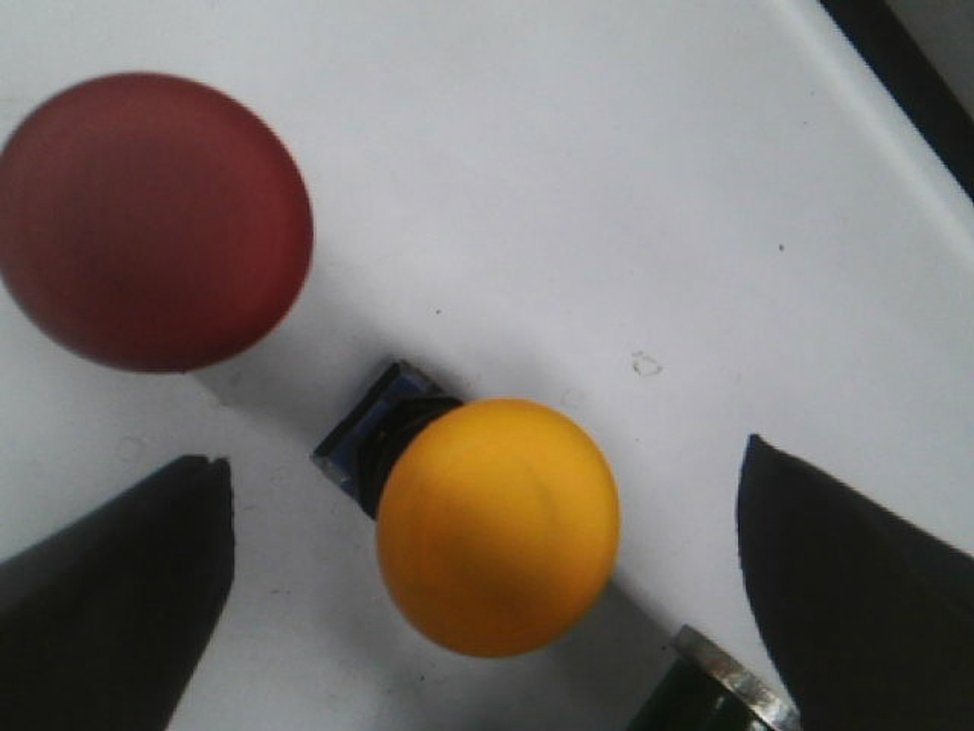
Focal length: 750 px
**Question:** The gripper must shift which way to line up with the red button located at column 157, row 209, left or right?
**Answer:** left

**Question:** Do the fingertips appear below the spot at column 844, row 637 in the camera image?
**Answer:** no

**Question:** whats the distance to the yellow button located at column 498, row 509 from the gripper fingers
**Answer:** 10 millimetres

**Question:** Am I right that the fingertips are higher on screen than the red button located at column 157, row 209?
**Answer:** no

